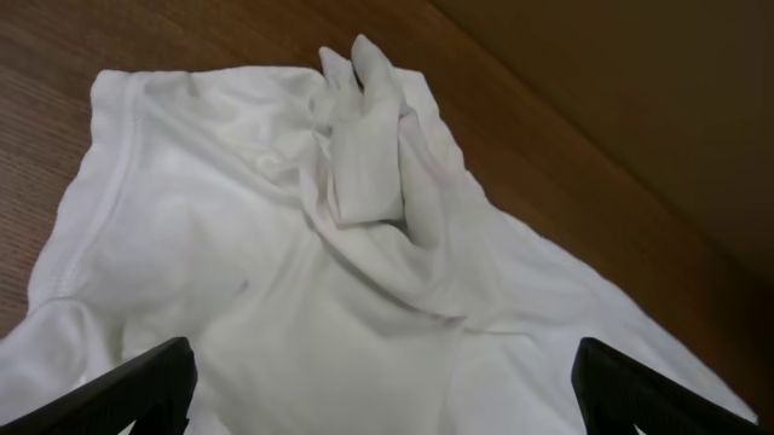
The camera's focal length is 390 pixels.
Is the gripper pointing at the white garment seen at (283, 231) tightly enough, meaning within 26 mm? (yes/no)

no

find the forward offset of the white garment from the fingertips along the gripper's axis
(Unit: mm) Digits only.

114

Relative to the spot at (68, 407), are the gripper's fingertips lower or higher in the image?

higher

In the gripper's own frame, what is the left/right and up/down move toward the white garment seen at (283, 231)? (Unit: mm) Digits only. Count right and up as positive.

[-55, -26]

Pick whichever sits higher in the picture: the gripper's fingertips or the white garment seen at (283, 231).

the white garment seen at (283, 231)

